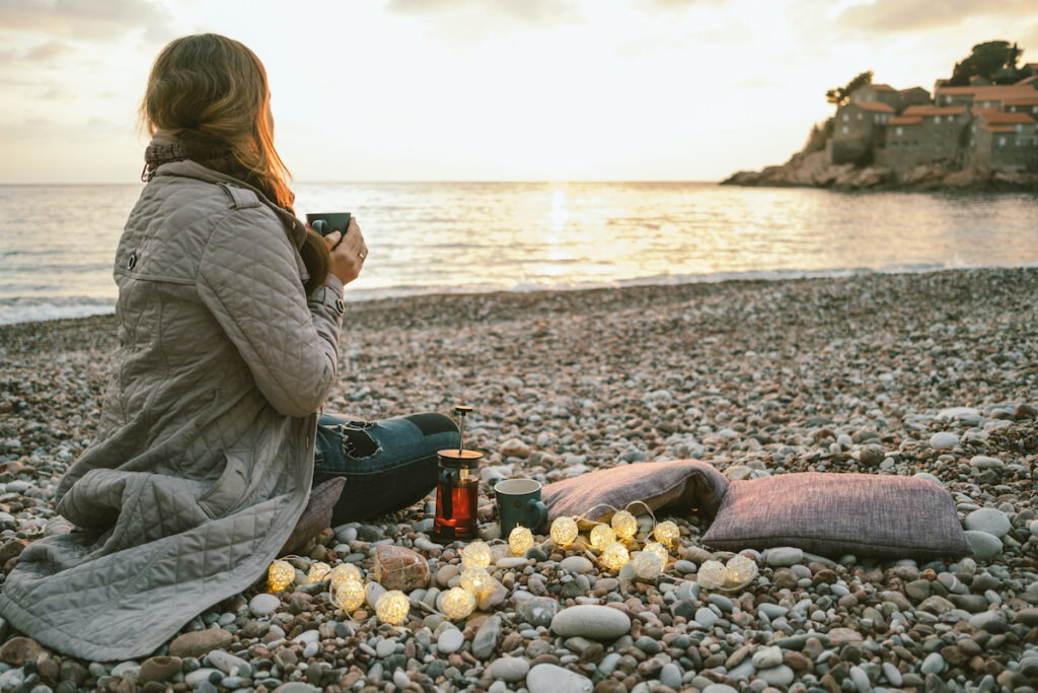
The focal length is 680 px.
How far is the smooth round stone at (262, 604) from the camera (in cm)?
271.1
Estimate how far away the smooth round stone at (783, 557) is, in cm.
293.0
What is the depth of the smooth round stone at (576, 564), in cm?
299.8
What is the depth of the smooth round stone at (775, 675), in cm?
220.1
